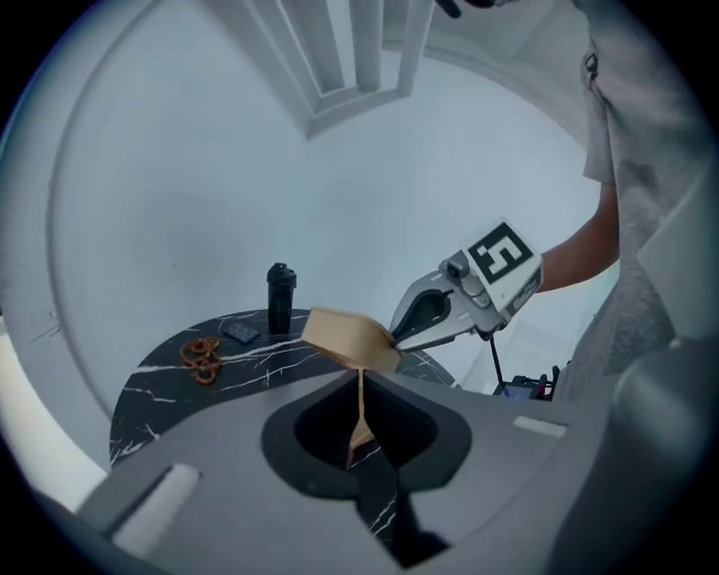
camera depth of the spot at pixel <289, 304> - 19.9 inches
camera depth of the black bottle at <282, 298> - 18.9 inches
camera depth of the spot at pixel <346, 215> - 33.2 inches
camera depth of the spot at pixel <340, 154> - 30.8 inches
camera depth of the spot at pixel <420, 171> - 29.9 inches
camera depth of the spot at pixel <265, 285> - 30.5 inches
